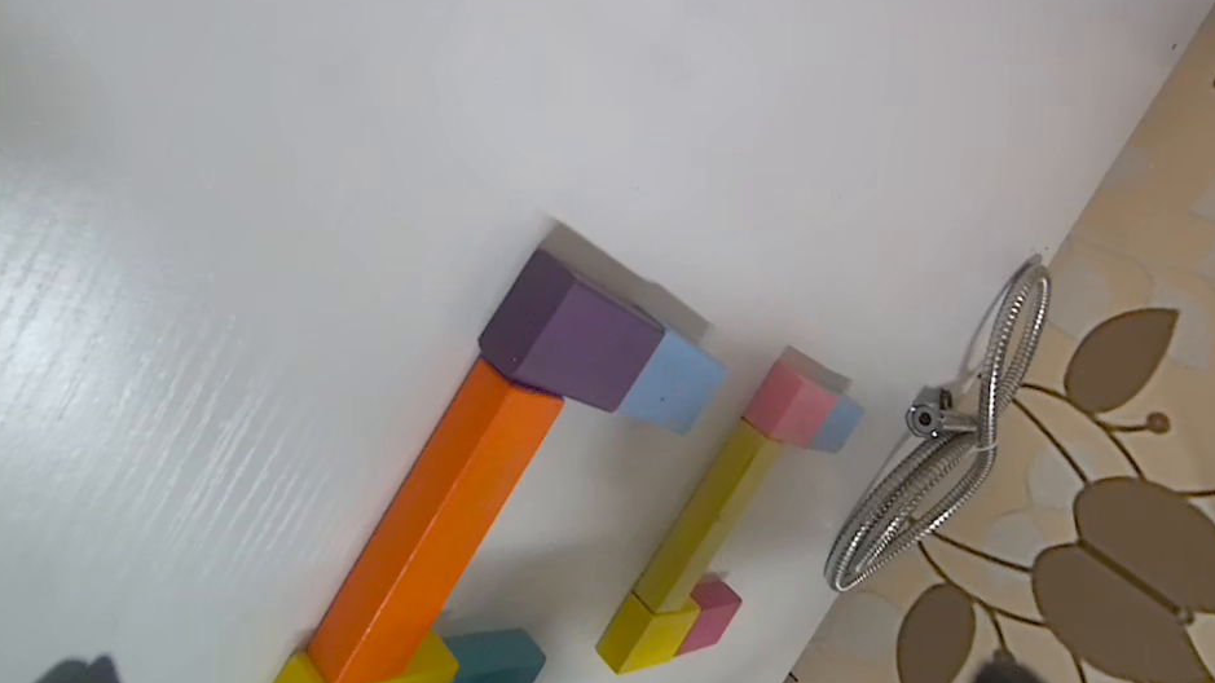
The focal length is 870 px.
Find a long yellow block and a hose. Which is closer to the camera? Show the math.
Long yellow block: at (748, 454), depth ≈ 38.2 cm
Hose: at (912, 497), depth ≈ 63.4 cm
Comparison: 38.2 < 63.4
Closer: long yellow block
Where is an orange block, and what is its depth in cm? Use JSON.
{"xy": [498, 422], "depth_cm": 22.5}
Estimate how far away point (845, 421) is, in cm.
45.3
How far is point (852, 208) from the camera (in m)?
0.362
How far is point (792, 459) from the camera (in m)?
0.472
